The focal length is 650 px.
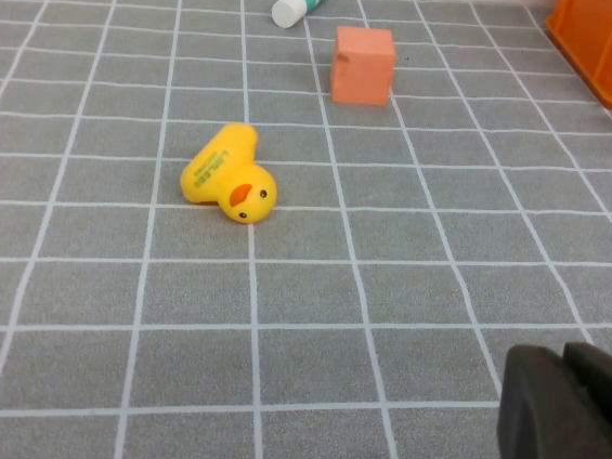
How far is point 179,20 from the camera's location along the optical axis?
50.3cm

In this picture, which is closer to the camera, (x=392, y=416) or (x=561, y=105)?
(x=392, y=416)

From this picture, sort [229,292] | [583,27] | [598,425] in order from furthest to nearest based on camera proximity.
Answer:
[583,27] > [229,292] > [598,425]

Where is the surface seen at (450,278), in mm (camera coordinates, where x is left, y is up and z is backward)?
(-69, -24, -315)

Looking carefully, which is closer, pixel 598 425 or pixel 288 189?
pixel 598 425

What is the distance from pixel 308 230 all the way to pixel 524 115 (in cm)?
19.6

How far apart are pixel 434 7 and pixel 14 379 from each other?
460 mm

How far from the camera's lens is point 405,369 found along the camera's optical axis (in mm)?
271

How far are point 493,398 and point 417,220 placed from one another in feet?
0.36

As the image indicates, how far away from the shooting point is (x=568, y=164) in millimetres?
399

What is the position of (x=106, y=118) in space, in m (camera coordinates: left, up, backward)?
(0.119, 0.067, -0.392)

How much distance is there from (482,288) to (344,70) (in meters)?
0.18

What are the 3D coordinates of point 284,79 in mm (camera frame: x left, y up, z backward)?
(15, 103, -449)

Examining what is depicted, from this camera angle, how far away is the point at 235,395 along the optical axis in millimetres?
254

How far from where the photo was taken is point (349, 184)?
0.36 metres

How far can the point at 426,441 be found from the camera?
0.810ft

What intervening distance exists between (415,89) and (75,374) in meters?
0.30

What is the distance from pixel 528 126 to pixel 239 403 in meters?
0.28

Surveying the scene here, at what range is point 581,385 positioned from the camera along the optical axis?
9.5 cm

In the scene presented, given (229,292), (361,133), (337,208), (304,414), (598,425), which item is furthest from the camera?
(361,133)

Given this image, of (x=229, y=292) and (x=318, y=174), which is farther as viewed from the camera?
(x=318, y=174)

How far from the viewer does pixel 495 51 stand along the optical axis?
511 millimetres

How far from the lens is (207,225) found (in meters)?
0.33
